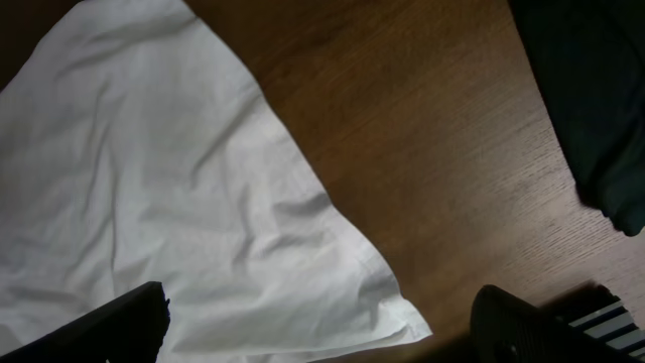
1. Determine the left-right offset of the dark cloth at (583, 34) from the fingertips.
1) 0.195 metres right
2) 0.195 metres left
1) 0.195 metres right
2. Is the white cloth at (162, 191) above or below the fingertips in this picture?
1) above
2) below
1) above
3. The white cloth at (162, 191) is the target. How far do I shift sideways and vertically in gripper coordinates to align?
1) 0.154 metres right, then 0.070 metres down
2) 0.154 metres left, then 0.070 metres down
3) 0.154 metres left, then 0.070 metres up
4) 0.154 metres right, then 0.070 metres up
2) 0.154 metres left, then 0.070 metres down
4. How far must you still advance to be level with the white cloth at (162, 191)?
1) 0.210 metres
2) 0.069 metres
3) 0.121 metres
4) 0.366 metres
1) 0.210 metres
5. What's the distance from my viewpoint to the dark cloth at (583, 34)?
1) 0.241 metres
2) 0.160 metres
1) 0.241 metres
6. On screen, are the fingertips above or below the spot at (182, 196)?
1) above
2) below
2) below
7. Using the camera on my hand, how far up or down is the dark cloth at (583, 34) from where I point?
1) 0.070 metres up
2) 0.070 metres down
1) 0.070 metres up
